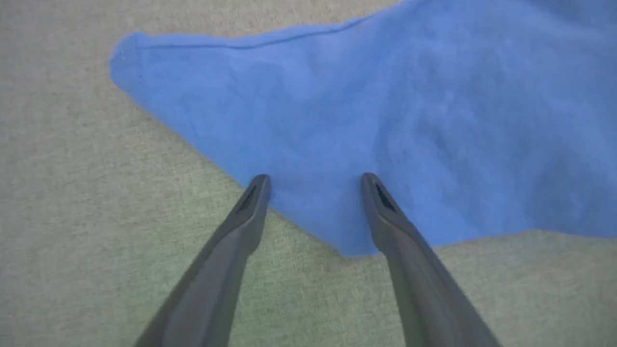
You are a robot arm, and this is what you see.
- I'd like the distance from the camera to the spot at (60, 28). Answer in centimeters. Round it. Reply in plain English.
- The camera is separated from the spot at (60, 28) by 13 cm.
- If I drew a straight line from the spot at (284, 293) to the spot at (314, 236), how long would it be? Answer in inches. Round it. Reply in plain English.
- Taking depth into account, the spot at (284, 293) and the spot at (314, 236) are 1 in apart.
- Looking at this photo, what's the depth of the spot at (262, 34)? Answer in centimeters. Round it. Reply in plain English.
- The spot at (262, 34) lies at roughly 12 cm from the camera.
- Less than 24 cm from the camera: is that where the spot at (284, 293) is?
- Yes
